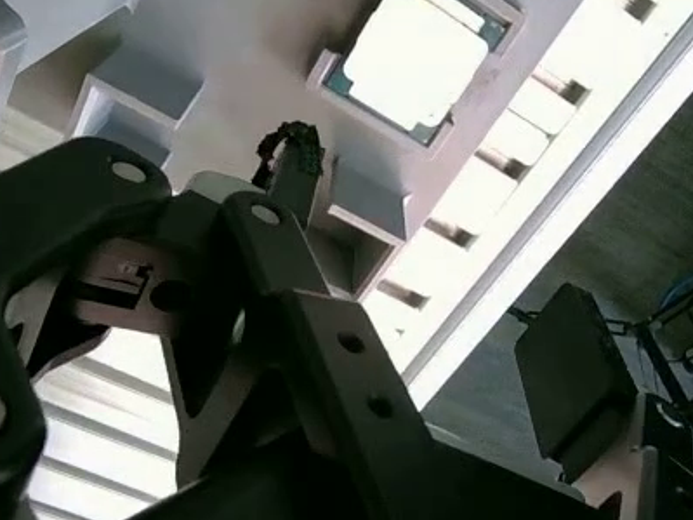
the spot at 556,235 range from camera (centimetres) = 31.3
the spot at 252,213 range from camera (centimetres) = 11.5
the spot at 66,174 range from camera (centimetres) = 10.2
